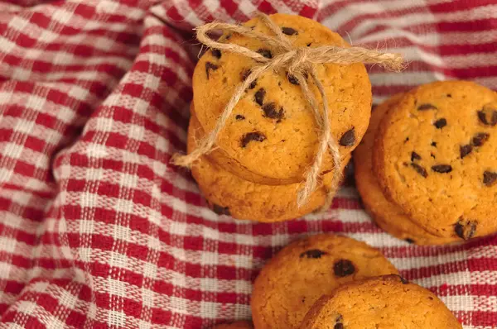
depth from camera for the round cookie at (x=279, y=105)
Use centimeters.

24.0 cm

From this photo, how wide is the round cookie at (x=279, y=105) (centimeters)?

5.7 cm

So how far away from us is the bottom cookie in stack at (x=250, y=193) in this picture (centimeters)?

27.9 cm

